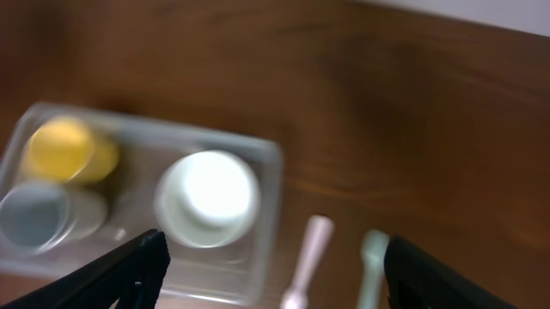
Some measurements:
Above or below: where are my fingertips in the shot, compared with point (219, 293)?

above

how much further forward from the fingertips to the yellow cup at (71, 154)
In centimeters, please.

23.9 centimeters

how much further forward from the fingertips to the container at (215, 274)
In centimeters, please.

21.6 centimeters

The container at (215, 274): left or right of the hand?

left

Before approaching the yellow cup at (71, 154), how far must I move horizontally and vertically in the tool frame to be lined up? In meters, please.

0.252 meters left, 0.074 meters down

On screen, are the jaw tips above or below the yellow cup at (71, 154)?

below

